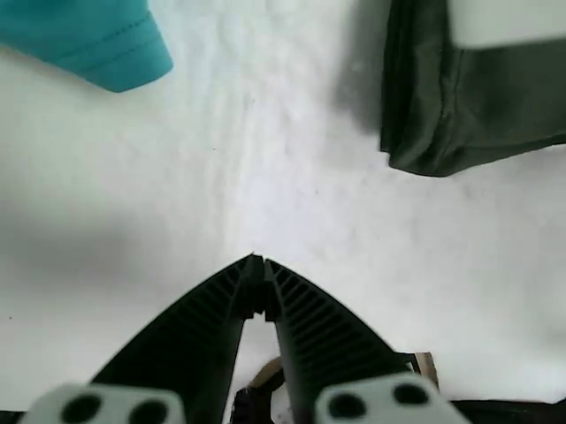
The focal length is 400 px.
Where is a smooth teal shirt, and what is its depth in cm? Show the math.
Location: (98, 40)
Endpoints: (9, 46), (165, 46)
Apparent size = 165 - 9 = 156 px
Physical size ≈ 5.4 cm
Depth = focal length * physical size / apparent size = 400 * 5.4 / 156 = 13.8 cm
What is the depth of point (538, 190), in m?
0.201
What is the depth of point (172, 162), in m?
0.185
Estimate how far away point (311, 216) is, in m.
0.204
